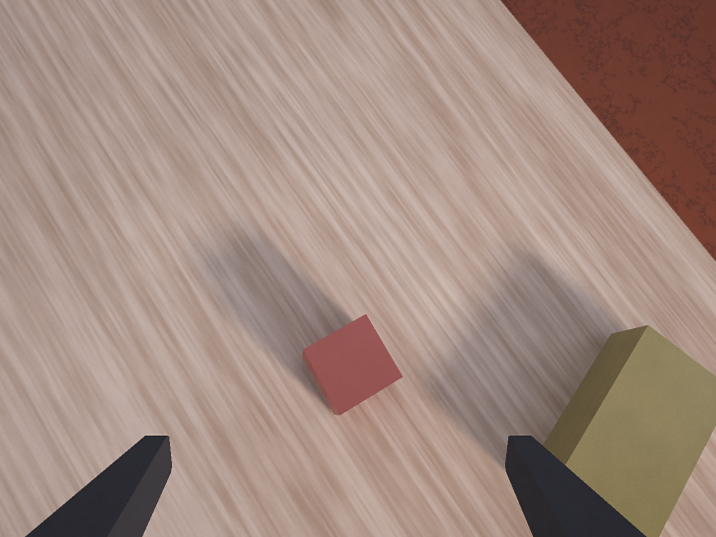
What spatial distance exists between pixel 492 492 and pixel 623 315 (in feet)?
0.370

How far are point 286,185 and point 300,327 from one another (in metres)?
0.073

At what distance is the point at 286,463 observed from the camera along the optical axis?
231mm

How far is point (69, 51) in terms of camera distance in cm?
27.0

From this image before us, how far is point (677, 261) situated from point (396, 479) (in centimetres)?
19.0

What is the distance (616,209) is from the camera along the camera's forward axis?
28.4cm

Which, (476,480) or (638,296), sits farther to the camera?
(638,296)

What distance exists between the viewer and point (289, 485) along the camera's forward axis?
22.9 centimetres

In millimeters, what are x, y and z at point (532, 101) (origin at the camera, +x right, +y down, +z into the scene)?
(99, -95, 296)

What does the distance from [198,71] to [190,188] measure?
67mm

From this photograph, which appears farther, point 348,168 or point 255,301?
point 348,168

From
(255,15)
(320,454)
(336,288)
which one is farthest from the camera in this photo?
(255,15)

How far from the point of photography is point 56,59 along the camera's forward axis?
0.879ft

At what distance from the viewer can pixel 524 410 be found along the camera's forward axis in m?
0.250

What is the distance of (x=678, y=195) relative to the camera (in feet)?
4.417

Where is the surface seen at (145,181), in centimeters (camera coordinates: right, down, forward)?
(-10.5, -4.3, 25.7)

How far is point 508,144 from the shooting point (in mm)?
287
